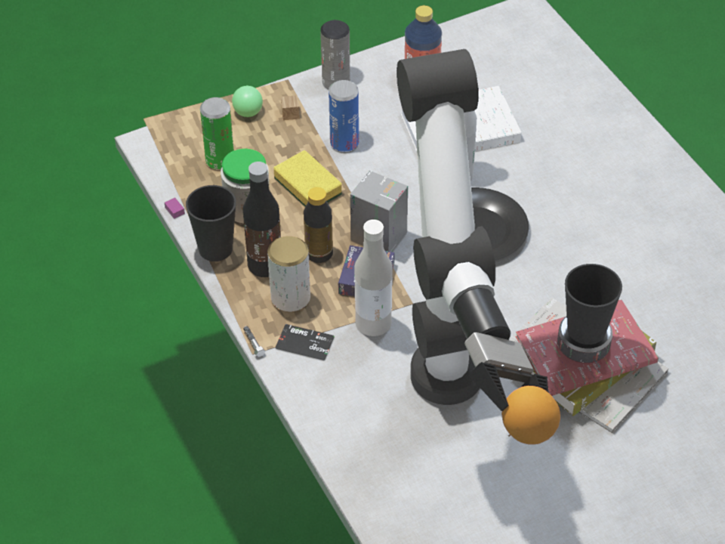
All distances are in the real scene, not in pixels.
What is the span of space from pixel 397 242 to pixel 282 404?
1.269ft

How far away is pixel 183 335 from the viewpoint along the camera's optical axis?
366.8cm

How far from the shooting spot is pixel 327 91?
3118 mm

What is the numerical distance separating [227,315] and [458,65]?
0.678 m

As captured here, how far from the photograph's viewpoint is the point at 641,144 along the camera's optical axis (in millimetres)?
3019

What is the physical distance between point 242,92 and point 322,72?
0.166m

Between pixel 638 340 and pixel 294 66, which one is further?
pixel 294 66

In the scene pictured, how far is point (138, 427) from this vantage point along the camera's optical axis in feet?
11.494

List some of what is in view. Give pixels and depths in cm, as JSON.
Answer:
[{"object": "can", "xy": [216, 131], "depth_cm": 290.2}, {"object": "cup", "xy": [590, 301], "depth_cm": 261.8}]

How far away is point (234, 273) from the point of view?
9.237 feet

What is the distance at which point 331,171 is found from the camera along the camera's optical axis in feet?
9.764

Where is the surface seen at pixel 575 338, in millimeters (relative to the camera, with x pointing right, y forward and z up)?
(333, 2600, -104)

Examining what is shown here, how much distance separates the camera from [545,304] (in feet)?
9.040

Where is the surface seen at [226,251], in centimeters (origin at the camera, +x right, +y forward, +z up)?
(-23.2, 282.4, 3.4)

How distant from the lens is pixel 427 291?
91.37 inches

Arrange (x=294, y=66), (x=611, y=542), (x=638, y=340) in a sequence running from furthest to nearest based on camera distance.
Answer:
(x=294, y=66), (x=638, y=340), (x=611, y=542)

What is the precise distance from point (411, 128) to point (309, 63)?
1.292 m

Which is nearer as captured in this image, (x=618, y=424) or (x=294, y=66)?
(x=618, y=424)
